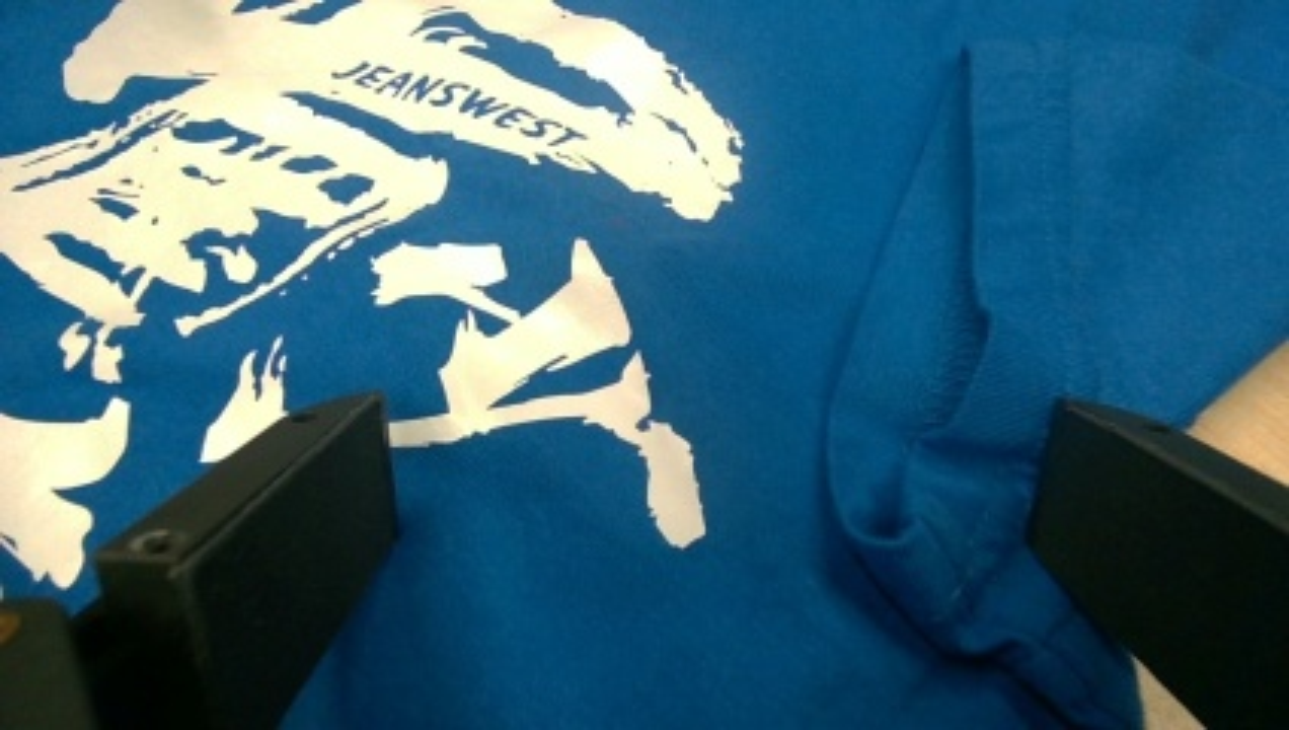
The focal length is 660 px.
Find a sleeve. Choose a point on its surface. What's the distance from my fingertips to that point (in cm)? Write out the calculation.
Where the fingertips would meet: at (696, 403), depth ≈ 11.2 cm
Sleeve: at (974, 424), depth ≈ 8.7 cm
Ahead = object depth - fingertip depth = 8.7 - 11.2 = -2.5 cm
Right of the fingertips ≈ 3.5 cm
Down from the fingertips ≈ 0.1 cm
Total distance = √(ahead² + right² + down²) = √((-2.5)² + 3.5² + 0.1²) = 4.3 cm
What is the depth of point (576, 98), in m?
0.12
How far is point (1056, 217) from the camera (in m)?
0.10
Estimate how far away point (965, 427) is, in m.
0.09
